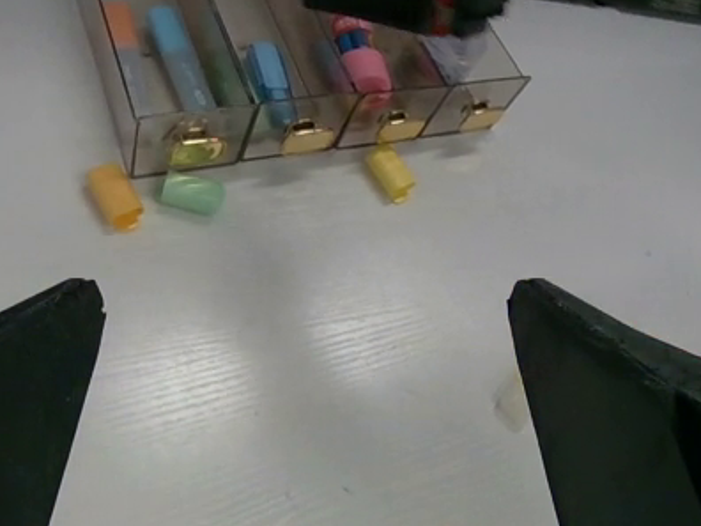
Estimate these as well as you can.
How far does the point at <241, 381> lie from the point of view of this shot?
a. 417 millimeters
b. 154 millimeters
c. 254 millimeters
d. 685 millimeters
a.

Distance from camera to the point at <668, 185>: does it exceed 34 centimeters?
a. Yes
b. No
a.

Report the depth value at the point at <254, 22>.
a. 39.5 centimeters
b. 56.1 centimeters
b.

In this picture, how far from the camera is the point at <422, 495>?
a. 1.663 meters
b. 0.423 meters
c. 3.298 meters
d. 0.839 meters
b.

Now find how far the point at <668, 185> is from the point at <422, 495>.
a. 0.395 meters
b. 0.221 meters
a.

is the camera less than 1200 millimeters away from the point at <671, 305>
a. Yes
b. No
a.

